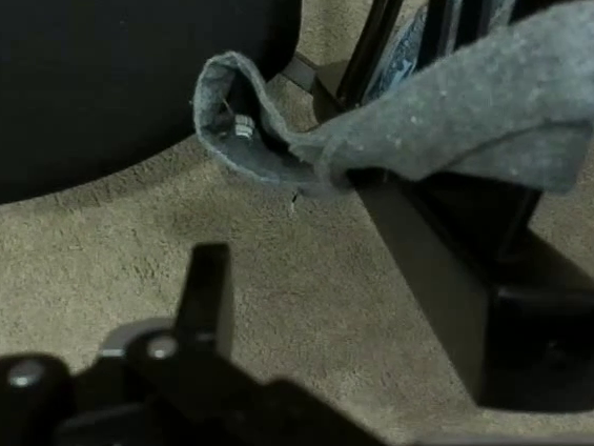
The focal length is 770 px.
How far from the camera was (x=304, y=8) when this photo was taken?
1017 millimetres

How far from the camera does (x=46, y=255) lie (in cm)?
115.5

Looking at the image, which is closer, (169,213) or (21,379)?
(21,379)

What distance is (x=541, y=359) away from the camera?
14.6 centimetres

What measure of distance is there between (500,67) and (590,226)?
3.137 feet

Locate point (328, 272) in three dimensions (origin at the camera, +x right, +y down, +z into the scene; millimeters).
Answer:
(45, 71, 1106)

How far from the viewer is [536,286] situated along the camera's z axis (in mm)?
145

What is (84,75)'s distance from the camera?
22.74 inches

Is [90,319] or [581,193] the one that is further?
[90,319]

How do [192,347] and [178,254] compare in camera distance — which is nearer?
[192,347]

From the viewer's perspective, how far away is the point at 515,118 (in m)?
0.151

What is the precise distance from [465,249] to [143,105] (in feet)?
1.484

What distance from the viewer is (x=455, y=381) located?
1.129 meters

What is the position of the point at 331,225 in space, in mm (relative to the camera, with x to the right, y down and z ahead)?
(49, 3, 1084)

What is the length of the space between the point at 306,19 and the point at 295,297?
0.394 m

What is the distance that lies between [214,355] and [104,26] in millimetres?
495

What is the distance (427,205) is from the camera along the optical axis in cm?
19.9

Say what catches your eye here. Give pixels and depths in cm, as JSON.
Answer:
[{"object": "strap", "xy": [474, 106], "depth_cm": 16.4}]
